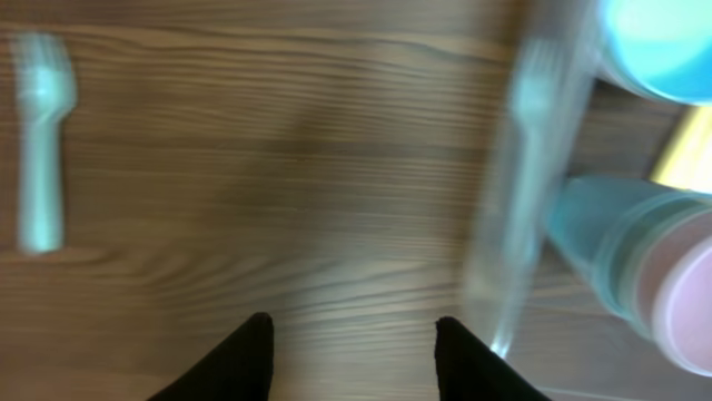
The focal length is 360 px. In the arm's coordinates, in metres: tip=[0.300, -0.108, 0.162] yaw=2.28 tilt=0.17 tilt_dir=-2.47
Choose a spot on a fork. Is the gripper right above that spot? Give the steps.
Fork: at (42, 67)
Spot straight below the gripper: (355, 179)
Error right in the picture: about -0.210 m
Error up in the picture: about 0.075 m
Picture right, in the arm's axes = (cos(yaw), sin(yaw)) = (cos(2.28), sin(2.28)) = (-0.651, 0.759)
Picture up, in the arm's axes = (-sin(yaw), cos(yaw)) = (-0.759, -0.651)
Move = error right * picture right + error up * picture up = -0.210 * (-0.651, 0.759) + 0.075 * (-0.759, -0.651) = (0.080, -0.208) m
Target = tip + move = (0.300, -0.108) + (0.080, -0.208) = (0.380, -0.316) m
Distance to move = sqrt(0.080^2 + (-0.208)^2) = 0.223 m
Lined up (within 0.02 m)? 0.223 >= 0.02, so no
